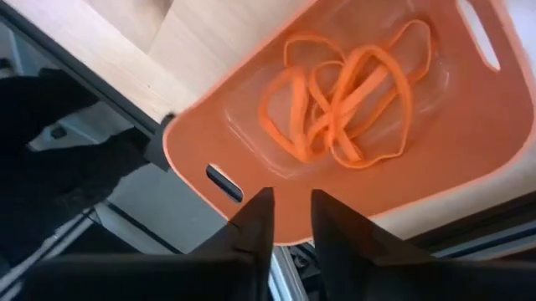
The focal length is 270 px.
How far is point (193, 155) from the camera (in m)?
0.165
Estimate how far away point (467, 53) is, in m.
0.120
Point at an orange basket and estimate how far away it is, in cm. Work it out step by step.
Pixel: (473, 109)
Endpoints: (177, 172), (515, 45)
Size in the image = √((515 - 177)² + (172 - 45)²) = 361 px
Real size ≈ 15.6 cm
Depth = focal length × real size / size in the image = 270 × 15.6 / 361 = 11.7 cm
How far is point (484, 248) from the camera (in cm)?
19.6
